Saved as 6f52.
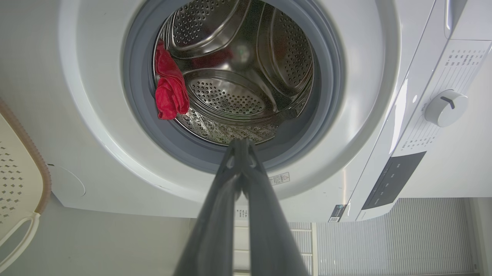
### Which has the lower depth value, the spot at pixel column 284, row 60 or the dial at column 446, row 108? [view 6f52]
the dial at column 446, row 108

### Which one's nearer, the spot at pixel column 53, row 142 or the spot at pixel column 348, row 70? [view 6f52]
the spot at pixel column 348, row 70

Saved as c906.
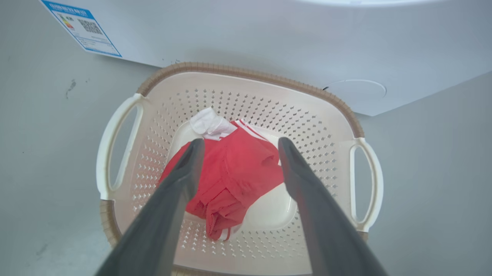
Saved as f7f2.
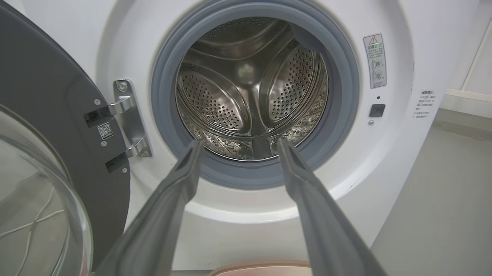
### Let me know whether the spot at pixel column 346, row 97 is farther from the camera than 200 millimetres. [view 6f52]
yep

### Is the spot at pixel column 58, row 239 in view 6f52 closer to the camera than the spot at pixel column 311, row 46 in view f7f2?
nope

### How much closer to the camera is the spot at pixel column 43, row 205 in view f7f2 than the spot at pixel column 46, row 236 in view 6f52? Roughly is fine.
251 millimetres

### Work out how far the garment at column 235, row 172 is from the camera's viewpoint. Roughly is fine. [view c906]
approx. 273 millimetres

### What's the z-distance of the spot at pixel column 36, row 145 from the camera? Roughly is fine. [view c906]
approx. 331 millimetres

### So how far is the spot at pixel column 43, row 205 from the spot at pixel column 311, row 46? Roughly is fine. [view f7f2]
approx. 426 millimetres

